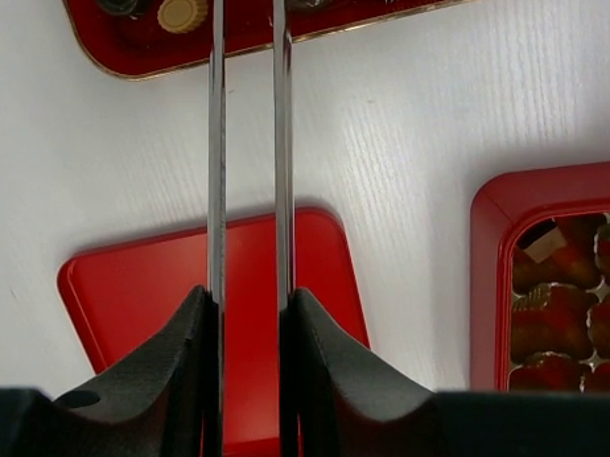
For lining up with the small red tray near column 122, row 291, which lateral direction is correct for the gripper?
left
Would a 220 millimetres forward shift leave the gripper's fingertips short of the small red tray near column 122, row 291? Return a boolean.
False
